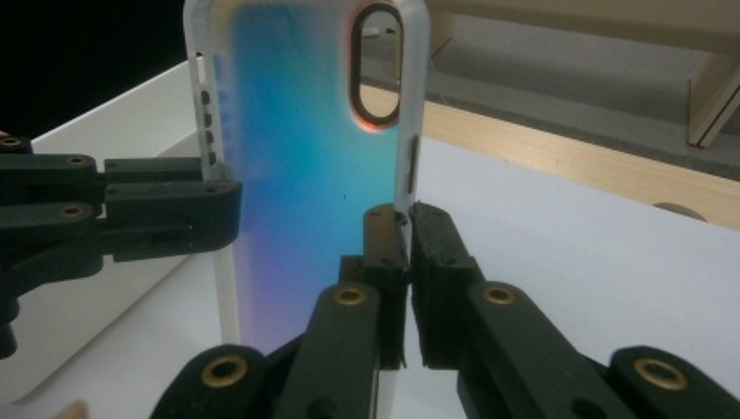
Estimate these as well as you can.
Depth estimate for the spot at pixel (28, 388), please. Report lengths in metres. 0.230 metres
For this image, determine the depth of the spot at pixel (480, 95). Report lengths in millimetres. 1760 millimetres
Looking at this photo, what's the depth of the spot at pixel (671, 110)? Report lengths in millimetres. 1609 millimetres
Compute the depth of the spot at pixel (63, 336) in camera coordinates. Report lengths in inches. 9.2 inches
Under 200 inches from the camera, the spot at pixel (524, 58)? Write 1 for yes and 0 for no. 1
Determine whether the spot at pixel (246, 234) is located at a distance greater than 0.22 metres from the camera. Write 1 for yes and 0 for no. 0
